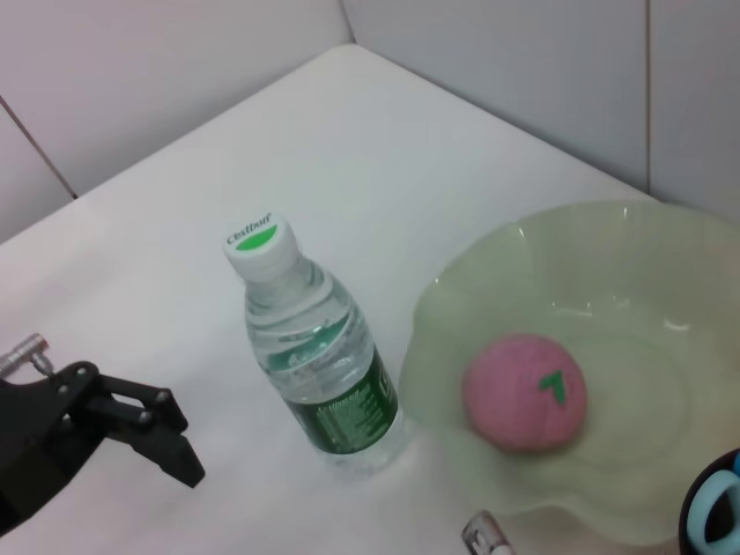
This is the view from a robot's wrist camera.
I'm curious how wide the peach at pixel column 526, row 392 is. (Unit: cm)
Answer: approximately 6.6 centimeters
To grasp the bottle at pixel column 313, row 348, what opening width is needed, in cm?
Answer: approximately 5.8 centimeters
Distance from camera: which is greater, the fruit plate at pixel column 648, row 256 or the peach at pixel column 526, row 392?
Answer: the fruit plate
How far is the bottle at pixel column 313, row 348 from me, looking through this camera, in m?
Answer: approximately 0.341 meters
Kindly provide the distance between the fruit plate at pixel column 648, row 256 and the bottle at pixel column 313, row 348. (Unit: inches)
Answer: approximately 8.6 inches
